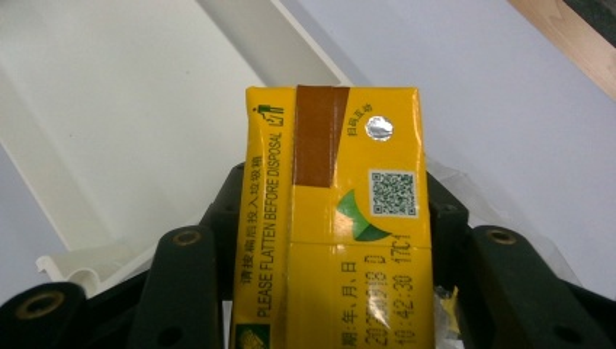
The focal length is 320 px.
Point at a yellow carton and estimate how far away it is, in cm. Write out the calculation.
Pixel: (345, 274)
Edges: (241, 217), (427, 217)
Size in the image = 427 − 241 = 186 px
True size ≈ 4.4 cm
Depth = focal length × true size / size in the image = 320 × 4.4 / 186 = 7.6 cm
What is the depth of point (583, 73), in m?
0.285
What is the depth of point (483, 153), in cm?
26.5
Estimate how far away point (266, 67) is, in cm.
26.7
